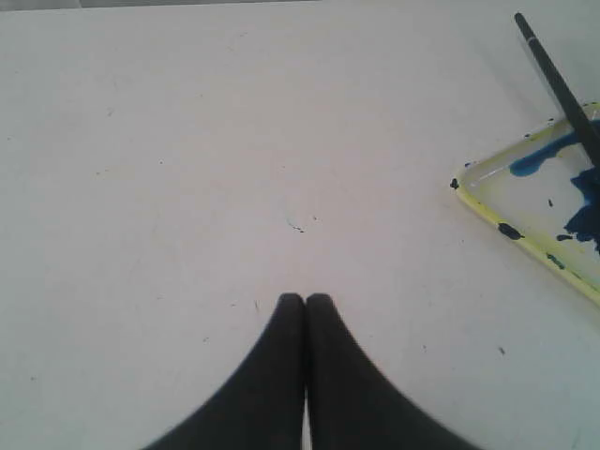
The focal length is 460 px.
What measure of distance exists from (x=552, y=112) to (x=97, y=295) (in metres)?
0.394

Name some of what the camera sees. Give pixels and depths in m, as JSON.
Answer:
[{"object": "brush handle", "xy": [553, 80], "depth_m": 0.415}]

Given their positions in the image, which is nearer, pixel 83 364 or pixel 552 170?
pixel 83 364

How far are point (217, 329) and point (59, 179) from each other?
0.700 ft

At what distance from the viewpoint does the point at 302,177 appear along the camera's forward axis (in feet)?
1.205

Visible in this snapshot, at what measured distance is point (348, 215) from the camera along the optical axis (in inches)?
13.09

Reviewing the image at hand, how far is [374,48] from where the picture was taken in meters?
0.530

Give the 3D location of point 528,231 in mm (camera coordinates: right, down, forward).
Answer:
(153, 18, 309)

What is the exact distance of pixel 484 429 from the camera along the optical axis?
0.720ft

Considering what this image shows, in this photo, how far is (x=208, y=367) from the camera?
0.829 feet

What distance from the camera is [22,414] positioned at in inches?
9.49

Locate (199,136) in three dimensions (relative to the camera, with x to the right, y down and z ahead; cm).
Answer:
(-9.1, -6.2, 42.2)

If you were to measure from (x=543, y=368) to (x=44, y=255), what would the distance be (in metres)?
0.318

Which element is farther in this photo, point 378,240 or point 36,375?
point 378,240

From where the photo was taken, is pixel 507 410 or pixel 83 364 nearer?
pixel 507 410

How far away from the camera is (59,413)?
0.240m

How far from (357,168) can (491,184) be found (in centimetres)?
10.0

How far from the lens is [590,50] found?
49.2cm
